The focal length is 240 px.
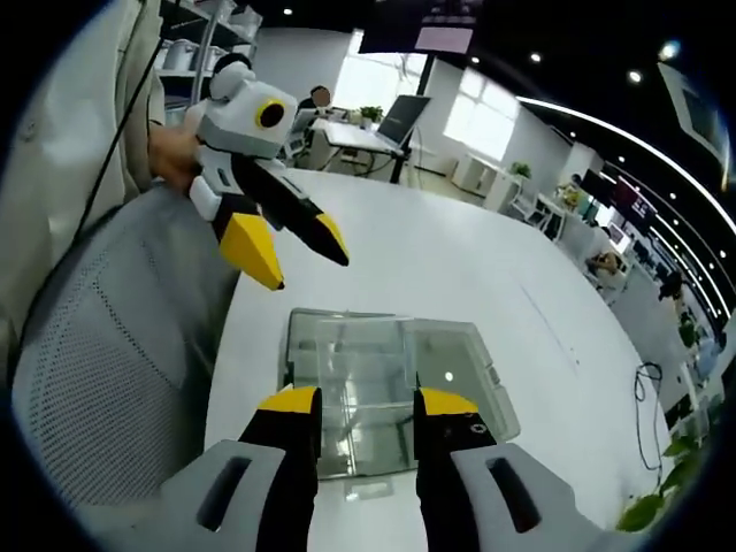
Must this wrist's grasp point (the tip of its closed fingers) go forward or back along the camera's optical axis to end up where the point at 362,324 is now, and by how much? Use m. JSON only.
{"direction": "forward", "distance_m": 0.134}

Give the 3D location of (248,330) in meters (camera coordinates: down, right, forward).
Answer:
(0.057, -0.138, 0.252)

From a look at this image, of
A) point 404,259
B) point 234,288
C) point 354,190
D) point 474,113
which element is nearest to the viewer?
point 234,288

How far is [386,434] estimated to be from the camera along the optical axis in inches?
7.96

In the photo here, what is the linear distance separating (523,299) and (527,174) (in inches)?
153.68

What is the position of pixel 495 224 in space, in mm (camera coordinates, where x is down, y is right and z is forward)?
(-207, 460, 786)

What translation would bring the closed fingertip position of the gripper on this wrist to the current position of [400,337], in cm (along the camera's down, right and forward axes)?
(-0.1, 3.1, 13.3)

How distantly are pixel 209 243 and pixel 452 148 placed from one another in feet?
16.80

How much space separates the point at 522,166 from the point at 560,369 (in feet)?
13.43

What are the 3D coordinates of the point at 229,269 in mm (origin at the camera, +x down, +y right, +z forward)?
(-17, -198, 306)

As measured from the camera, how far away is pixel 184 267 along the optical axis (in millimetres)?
232

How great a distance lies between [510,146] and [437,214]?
528.5 centimetres

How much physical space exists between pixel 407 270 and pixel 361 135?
86.6cm

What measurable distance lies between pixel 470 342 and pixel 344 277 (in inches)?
7.97

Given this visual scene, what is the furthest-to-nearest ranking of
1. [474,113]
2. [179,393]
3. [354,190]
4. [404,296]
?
[474,113] > [354,190] > [404,296] > [179,393]

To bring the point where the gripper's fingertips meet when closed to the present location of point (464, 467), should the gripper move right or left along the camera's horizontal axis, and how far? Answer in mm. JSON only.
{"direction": "right", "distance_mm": 22}

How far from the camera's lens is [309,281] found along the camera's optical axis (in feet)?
1.11

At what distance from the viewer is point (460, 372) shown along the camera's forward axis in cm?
24.9

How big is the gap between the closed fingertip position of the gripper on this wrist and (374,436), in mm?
112

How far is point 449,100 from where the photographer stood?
3602 millimetres

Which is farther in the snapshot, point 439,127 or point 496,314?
point 439,127

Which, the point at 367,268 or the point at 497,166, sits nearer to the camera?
the point at 367,268

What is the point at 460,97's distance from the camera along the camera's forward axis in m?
3.54

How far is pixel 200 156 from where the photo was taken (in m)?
0.13

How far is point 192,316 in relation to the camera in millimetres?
240

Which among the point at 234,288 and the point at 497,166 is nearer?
the point at 234,288

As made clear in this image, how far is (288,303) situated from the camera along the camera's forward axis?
299 mm
